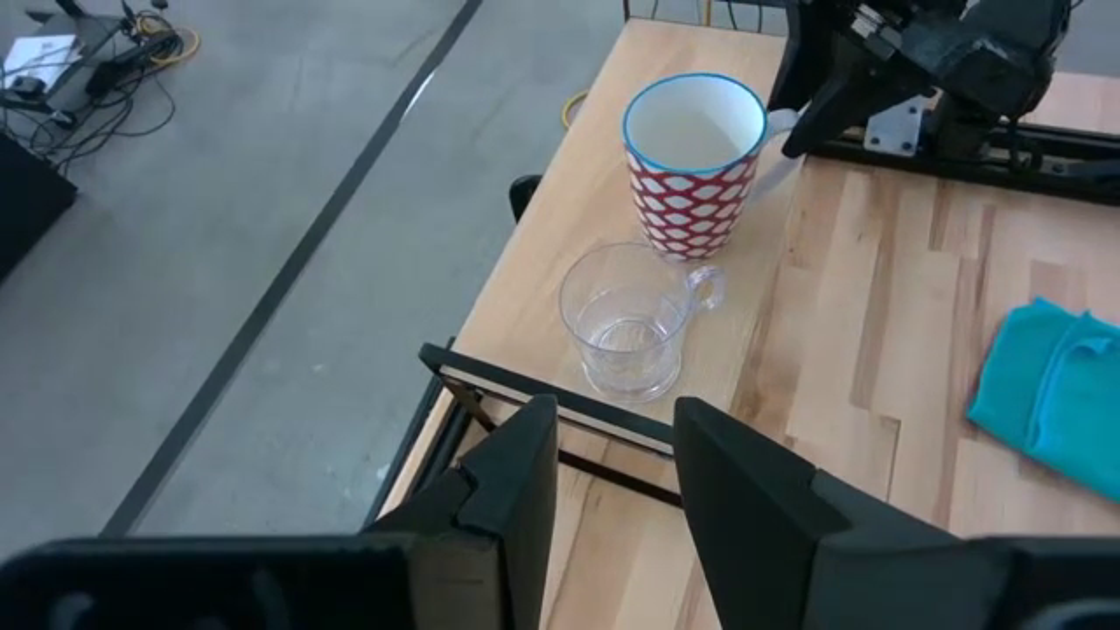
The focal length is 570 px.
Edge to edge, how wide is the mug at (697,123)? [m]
0.098
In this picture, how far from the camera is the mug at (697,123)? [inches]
13.7
